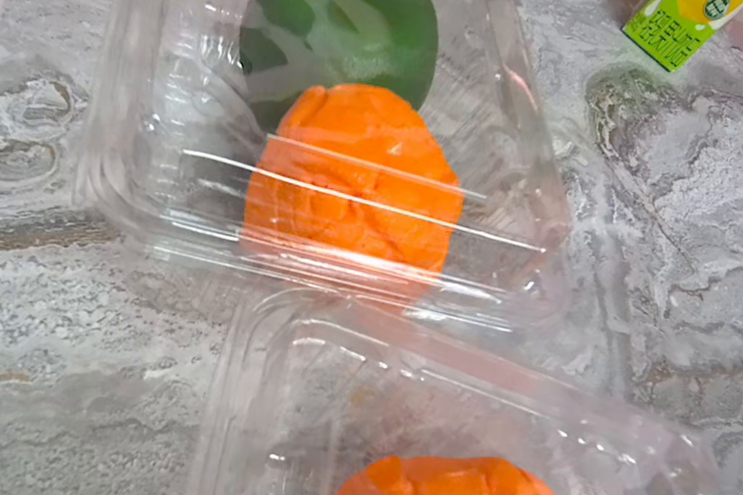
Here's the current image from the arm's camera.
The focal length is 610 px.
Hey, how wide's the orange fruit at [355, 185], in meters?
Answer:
Around 0.063 m across.
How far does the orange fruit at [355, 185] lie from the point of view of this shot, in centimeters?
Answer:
17.5 cm, roughly.
